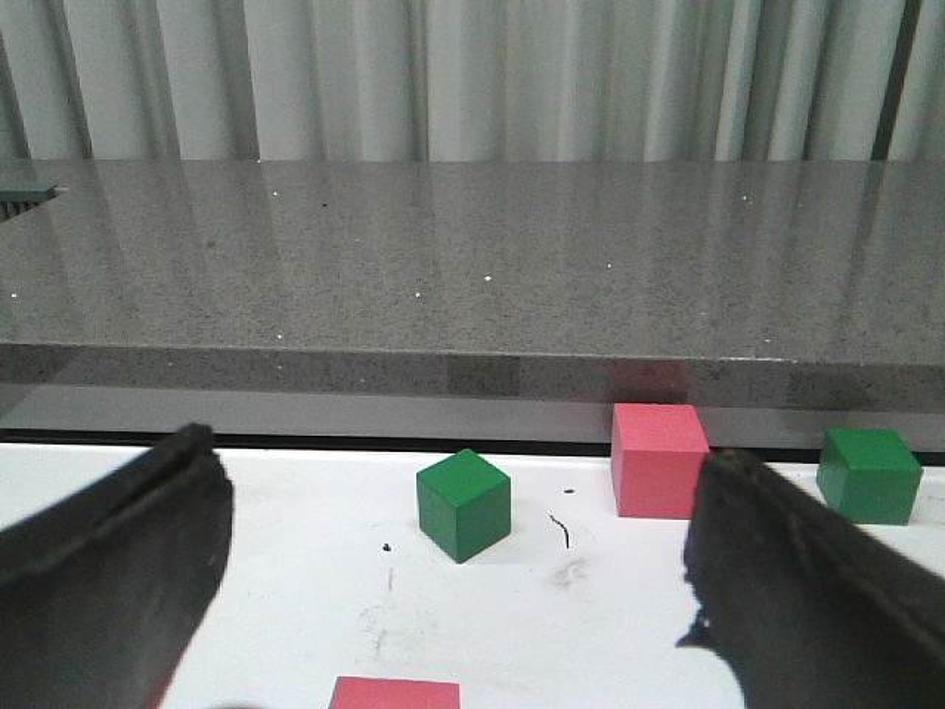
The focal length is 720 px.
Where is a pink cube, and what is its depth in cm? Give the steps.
Position in the image: (657, 443)
Edges: (657, 517), (661, 405)
Apparent size = sqrt((661 - 657)^2 + (517 - 405)^2) = 112 px
Real size ≈ 8.1 cm
Depth = focal length * real size / apparent size = 720 * 8.1 / 112 = 52.1 cm
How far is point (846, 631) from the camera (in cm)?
7.2
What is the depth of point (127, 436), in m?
0.630
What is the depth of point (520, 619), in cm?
45.0
